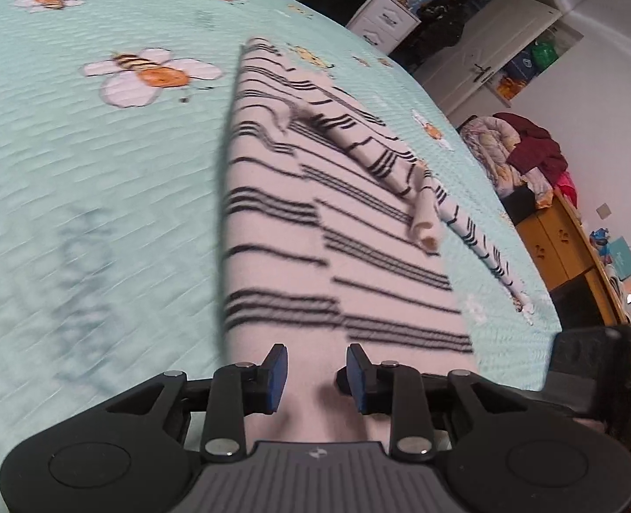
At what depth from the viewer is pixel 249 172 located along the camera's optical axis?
0.251 meters

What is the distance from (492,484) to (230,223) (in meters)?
0.221

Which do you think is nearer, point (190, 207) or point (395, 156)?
point (190, 207)

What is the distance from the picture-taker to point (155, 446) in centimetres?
5.4

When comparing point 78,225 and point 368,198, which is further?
point 368,198

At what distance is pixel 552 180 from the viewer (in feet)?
4.403

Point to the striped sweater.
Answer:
(323, 221)

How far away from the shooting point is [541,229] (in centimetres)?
136.6

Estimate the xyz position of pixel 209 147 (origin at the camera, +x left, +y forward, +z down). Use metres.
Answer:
(0.100, 0.286, -0.103)

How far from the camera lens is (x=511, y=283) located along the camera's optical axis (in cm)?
59.0

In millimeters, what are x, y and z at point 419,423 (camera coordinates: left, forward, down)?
(-24, 65, 38)

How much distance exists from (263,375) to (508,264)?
683 mm

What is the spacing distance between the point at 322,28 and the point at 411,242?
957mm

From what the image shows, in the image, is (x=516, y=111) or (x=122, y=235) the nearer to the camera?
(x=122, y=235)

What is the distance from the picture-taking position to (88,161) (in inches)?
7.83

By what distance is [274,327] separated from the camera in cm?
19.6

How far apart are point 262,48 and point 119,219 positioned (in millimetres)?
384

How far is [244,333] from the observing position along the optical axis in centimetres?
18.7
